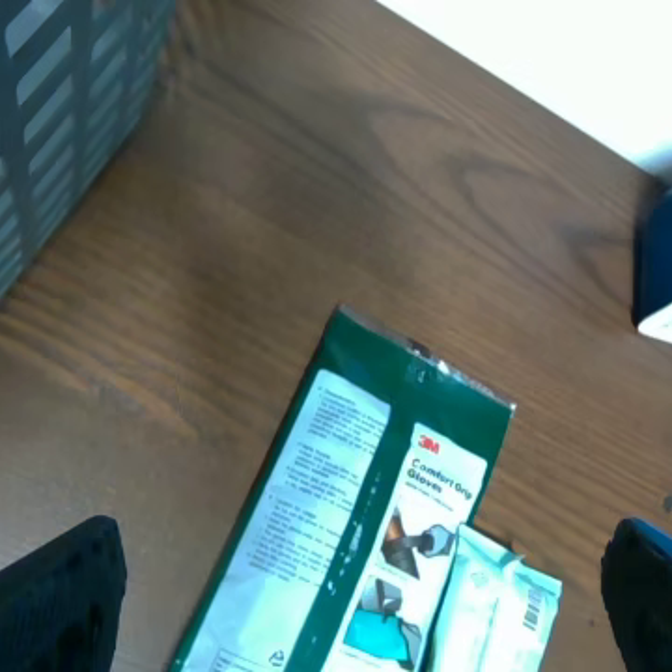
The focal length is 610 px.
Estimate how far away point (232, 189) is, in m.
0.39
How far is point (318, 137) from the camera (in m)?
0.42
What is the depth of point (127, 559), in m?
0.32
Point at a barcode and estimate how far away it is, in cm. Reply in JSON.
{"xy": [534, 594], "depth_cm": 37.8}
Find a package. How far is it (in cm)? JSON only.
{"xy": [327, 581], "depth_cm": 33.6}
